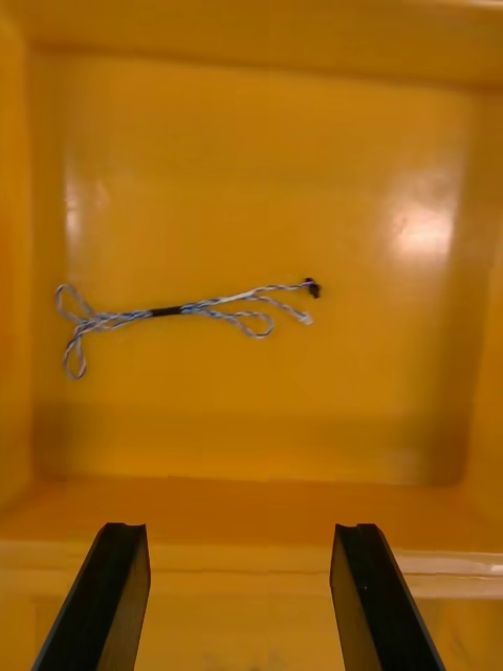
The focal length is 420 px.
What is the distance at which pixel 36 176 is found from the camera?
0.25m

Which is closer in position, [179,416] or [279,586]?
[279,586]

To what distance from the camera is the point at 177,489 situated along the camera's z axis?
0.27 m

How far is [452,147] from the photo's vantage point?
263 mm

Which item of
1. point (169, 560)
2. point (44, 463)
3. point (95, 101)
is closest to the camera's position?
point (169, 560)

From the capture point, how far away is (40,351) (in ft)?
0.87

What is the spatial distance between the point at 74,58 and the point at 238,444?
26.0 cm

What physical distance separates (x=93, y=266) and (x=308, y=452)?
18.9 cm

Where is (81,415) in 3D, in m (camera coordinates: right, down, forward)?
(-0.107, 0.054, 0.274)

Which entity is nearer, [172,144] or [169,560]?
[169,560]

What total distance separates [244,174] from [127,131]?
76 millimetres

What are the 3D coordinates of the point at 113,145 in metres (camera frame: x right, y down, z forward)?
(-0.079, -0.116, 0.251)

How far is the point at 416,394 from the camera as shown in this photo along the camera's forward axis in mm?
285

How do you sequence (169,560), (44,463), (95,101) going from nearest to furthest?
1. (169,560)
2. (95,101)
3. (44,463)

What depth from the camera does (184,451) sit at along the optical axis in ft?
0.92

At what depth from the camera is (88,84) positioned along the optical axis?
0.24m

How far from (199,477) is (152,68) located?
0.26m

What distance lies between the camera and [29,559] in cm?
21.8

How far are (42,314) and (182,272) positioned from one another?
94mm

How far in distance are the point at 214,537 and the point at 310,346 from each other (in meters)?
0.13

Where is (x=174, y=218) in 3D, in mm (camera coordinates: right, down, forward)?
(-43, -73, 259)

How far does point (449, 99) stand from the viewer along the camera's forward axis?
258mm

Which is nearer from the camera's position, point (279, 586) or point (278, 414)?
point (279, 586)
